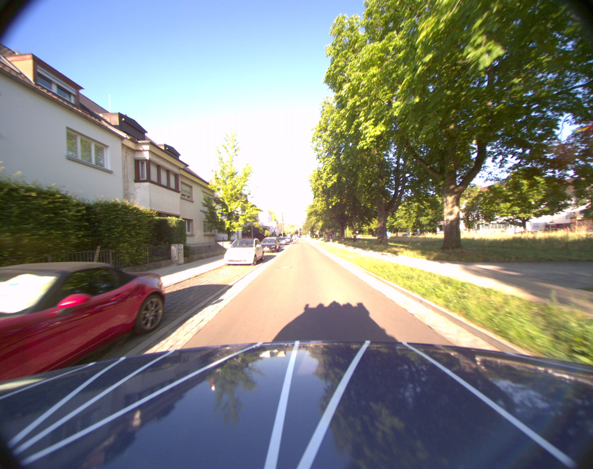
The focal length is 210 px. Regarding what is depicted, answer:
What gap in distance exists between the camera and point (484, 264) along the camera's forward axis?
8.69 metres

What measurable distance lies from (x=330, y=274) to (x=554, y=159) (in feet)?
36.8

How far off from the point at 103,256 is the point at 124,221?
1.45m

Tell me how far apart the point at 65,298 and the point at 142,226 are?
7.77 meters

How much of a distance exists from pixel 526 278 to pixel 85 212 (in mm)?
14700

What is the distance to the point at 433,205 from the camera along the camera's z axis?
19137 millimetres

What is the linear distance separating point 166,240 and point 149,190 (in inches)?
140

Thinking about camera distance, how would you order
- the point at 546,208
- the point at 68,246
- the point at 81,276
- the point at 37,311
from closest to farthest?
1. the point at 37,311
2. the point at 81,276
3. the point at 68,246
4. the point at 546,208

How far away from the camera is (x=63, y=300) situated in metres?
2.45

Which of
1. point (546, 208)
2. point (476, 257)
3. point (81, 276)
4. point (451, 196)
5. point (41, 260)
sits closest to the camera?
point (81, 276)

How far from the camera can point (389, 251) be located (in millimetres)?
15795

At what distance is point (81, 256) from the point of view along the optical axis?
24.5ft

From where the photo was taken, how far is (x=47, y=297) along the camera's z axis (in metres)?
2.25

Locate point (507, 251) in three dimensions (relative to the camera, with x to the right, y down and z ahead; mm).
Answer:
(10857, 757, 10757)

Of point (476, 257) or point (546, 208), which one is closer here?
point (476, 257)

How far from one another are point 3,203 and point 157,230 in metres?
6.57

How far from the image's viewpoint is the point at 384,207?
21.5 meters

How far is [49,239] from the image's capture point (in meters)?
5.73

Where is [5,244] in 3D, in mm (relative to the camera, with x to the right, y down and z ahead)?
(-6878, 191, 4904)

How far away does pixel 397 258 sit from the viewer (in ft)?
40.4

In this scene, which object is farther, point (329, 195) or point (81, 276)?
point (329, 195)

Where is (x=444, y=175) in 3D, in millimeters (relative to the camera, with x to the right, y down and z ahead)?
(8429, -3520, 11917)

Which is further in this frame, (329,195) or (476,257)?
(329,195)
